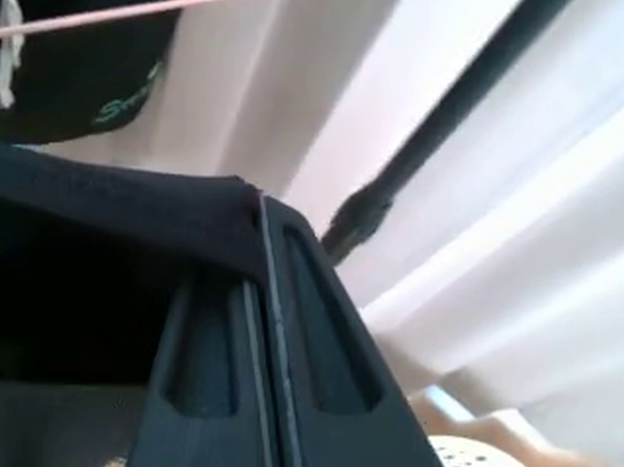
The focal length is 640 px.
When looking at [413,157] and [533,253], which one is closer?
[413,157]

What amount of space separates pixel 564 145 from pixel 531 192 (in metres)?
0.09

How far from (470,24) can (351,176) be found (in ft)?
0.88

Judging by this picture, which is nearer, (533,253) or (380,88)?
(380,88)

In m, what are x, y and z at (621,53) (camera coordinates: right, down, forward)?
(0.281, -0.167, 0.644)

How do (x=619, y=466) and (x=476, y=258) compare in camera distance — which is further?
(x=619, y=466)

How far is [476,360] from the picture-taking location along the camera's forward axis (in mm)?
1204

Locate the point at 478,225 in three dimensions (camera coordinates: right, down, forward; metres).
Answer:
(0.210, -0.011, 0.870)

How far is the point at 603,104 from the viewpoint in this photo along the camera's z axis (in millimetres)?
686

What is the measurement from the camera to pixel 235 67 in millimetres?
801

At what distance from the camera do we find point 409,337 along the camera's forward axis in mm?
1185

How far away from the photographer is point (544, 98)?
70.6 centimetres

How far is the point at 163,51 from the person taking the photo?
0.66m

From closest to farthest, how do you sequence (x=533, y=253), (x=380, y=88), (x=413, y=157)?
(x=413, y=157), (x=380, y=88), (x=533, y=253)

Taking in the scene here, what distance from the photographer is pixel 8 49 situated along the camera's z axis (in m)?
0.45

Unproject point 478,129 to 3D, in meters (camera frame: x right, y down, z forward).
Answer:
(0.185, -0.120, 0.771)

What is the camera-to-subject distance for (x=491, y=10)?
2.036ft

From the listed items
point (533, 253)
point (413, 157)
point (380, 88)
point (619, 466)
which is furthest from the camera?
point (619, 466)

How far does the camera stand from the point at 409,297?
1.07 meters

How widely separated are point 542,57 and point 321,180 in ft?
0.96

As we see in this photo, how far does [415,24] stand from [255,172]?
1.133ft

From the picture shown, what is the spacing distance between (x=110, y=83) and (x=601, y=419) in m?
1.11

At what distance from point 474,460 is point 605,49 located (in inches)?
26.52
